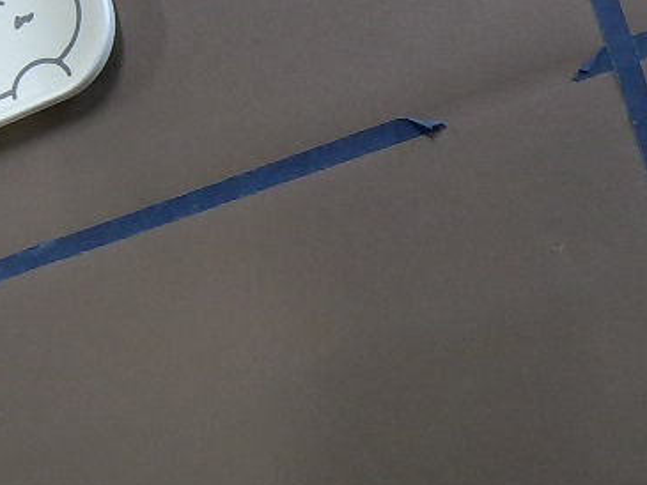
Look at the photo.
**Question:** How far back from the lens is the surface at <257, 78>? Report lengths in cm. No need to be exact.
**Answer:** approximately 35 centimetres

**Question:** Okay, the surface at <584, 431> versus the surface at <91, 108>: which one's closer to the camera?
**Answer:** the surface at <584, 431>

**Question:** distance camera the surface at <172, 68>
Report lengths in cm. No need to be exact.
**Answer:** approximately 36 centimetres

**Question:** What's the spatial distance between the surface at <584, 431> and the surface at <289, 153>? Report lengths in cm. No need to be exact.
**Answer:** approximately 16 centimetres

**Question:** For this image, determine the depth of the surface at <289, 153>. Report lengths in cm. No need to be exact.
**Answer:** approximately 35 centimetres

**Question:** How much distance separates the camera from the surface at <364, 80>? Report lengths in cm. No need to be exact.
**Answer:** approximately 34 centimetres

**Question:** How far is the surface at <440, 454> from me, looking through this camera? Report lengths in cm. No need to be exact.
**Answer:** approximately 33 centimetres

